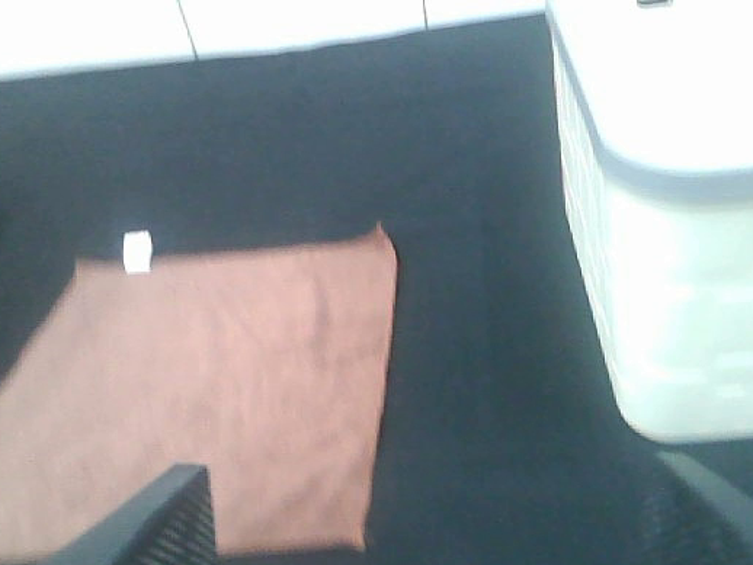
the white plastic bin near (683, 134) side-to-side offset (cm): 13.7 to the right
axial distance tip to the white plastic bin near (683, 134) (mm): 271
